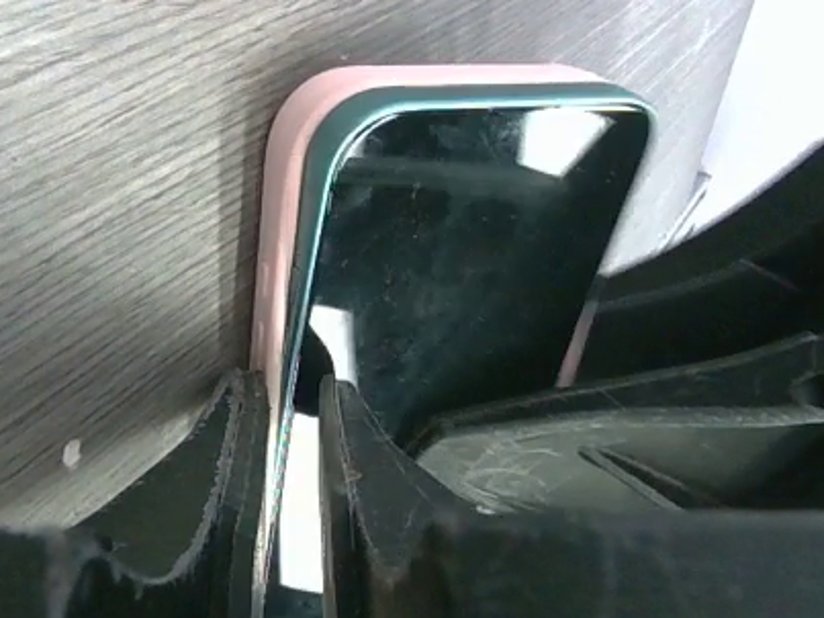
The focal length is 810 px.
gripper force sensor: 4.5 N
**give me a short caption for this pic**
gripper reaching over a phone

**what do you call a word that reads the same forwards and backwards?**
a palindrome

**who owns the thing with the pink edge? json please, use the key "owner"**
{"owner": "can't tell from the photo"}

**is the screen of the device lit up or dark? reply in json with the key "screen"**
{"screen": "dark"}

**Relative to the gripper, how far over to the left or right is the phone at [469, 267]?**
Right: 1.3 inches.

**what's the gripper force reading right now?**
the gripper force sensor reads 4.5 N.

